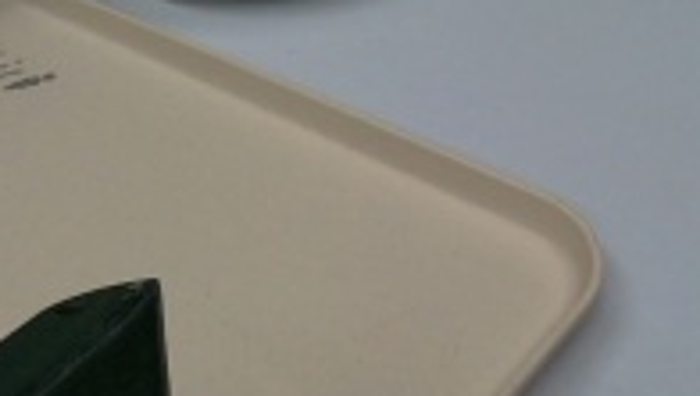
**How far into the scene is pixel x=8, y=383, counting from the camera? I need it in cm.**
7.1 centimetres

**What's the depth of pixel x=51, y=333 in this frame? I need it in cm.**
7.9 centimetres

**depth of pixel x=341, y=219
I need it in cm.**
25.7 centimetres

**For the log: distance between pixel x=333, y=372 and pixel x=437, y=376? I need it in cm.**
2.8 centimetres

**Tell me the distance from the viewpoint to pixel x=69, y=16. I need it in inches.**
14.9 inches

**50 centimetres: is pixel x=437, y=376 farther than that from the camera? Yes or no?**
No

